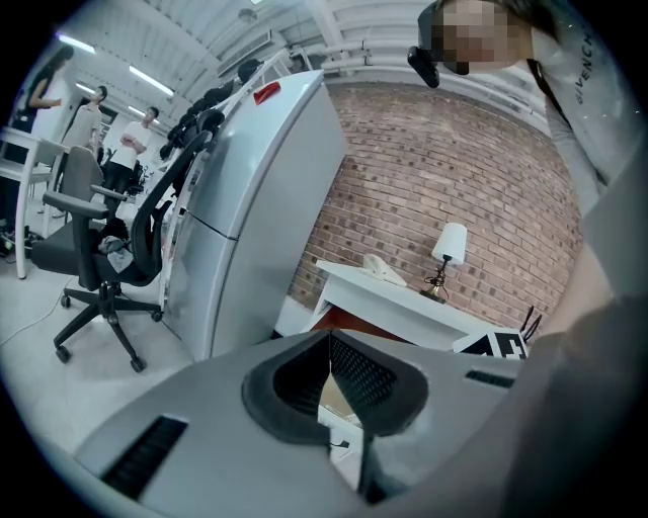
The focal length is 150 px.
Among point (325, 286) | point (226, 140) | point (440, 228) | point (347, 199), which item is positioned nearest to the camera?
point (325, 286)

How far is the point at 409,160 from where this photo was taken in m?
0.823

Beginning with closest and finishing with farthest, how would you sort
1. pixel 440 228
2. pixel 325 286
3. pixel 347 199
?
pixel 325 286 < pixel 440 228 < pixel 347 199

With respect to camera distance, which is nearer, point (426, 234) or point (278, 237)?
point (278, 237)

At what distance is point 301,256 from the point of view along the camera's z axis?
103.0 centimetres

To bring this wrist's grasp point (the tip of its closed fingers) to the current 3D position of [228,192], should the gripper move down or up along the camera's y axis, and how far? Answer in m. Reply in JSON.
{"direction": "up", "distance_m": 0.289}

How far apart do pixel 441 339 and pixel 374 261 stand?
0.442 m

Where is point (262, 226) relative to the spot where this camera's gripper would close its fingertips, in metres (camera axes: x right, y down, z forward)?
(-0.264, -0.179, 0.474)

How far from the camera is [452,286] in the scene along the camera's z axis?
68.7 centimetres

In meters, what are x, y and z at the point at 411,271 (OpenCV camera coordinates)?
(0.473, 0.082, 0.779)

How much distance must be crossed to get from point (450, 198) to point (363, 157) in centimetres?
62.3

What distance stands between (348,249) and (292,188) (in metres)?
0.479

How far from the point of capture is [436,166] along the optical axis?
2.481 feet

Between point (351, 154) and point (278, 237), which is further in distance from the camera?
point (351, 154)

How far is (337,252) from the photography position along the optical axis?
0.945m

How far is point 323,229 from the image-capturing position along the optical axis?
0.995 metres

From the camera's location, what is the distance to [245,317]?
0.684 metres

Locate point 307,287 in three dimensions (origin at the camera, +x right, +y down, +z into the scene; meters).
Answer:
(-0.125, 0.205, 0.990)

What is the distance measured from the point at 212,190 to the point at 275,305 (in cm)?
71.8

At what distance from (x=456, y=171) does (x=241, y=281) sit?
1.340 metres

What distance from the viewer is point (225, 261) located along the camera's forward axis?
48.3 cm

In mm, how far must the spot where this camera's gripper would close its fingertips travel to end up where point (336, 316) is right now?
382

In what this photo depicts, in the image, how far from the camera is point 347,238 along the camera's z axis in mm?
931

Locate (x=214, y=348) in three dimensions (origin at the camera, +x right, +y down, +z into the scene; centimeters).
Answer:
(-51.1, 42.0, 54.2)

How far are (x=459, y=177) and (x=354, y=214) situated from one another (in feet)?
2.357

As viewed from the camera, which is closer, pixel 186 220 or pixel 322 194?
pixel 186 220

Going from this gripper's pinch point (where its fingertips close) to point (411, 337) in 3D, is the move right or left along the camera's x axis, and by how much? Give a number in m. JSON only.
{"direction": "right", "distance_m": 0.181}
